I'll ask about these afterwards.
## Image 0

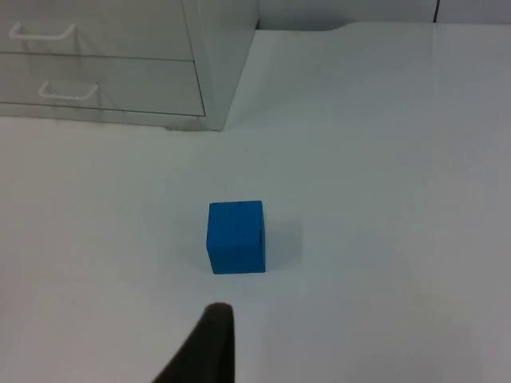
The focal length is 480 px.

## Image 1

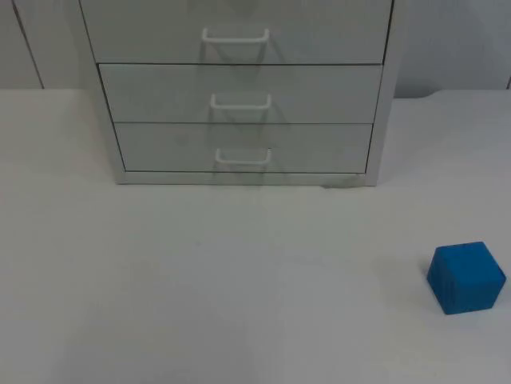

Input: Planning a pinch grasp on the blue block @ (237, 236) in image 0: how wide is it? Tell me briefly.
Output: For the blue block @ (237, 236) in image 0, the width is 2.0 inches.
